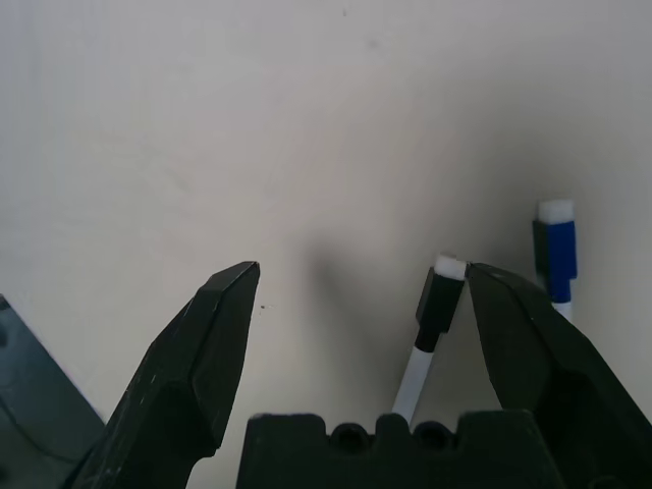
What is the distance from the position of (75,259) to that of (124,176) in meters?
0.043

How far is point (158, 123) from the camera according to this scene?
6.13 inches

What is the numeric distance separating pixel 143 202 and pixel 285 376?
0.311 ft

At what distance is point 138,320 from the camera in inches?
6.82

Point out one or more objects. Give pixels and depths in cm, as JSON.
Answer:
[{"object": "black-capped pen", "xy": [429, 326], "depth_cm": 16.2}, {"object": "blue-capped pen", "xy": [556, 255], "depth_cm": 15.3}]

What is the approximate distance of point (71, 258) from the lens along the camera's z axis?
0.554 ft

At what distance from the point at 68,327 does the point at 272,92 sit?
134 mm

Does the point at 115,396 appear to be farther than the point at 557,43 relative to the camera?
Yes

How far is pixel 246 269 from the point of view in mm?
116

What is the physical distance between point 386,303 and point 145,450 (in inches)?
4.56

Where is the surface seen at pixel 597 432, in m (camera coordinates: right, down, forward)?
(0.048, 0.033, 0.069)

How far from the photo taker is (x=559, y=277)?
6.07 inches

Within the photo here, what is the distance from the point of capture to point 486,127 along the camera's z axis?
0.150 meters

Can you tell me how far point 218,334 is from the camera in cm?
9.1

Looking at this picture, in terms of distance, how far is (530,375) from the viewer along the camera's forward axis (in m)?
0.085

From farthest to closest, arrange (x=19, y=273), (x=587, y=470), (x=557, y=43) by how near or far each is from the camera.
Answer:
(x=19, y=273) → (x=557, y=43) → (x=587, y=470)

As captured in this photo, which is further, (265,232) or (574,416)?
(265,232)

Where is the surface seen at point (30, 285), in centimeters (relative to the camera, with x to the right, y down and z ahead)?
(-12.6, 1.8, 17.2)
